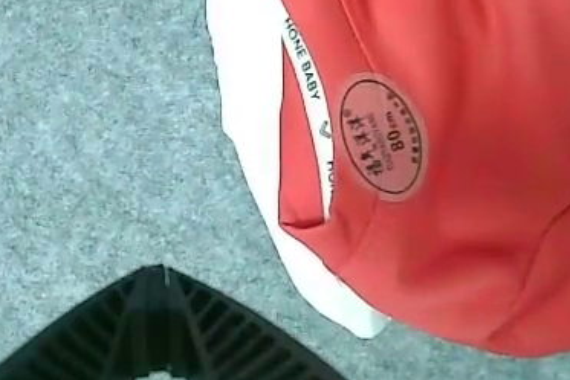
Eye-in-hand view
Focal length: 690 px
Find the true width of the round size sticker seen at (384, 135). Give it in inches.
about 0.9 inches
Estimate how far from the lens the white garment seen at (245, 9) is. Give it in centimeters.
about 23.3 centimeters
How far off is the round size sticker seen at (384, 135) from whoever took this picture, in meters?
about 0.194 meters
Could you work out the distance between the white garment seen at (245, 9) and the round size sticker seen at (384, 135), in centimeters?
about 7.0 centimeters
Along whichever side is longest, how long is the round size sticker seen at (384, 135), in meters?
about 0.034 meters
